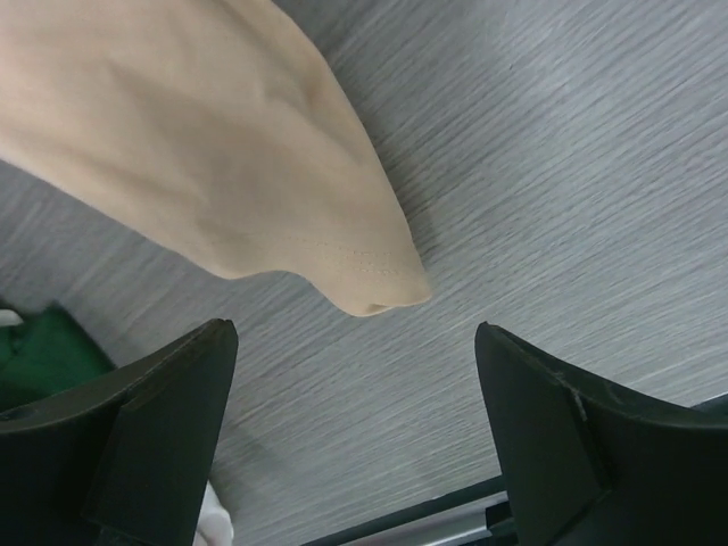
At which pixel can you see the grey wood-grain table, and how far away, in centimeters? Answer: (547, 172), 16.5 cm
crumpled tan cloth t-shirt visible? (Y/N) Answer: Y.
What is the direct line distance between the spot at (213, 308) and the spot at (637, 59)? Answer: 20.0 cm.
Tell me how far it is between the spot at (388, 163) and the spot at (57, 389). Answer: 20.9 cm.
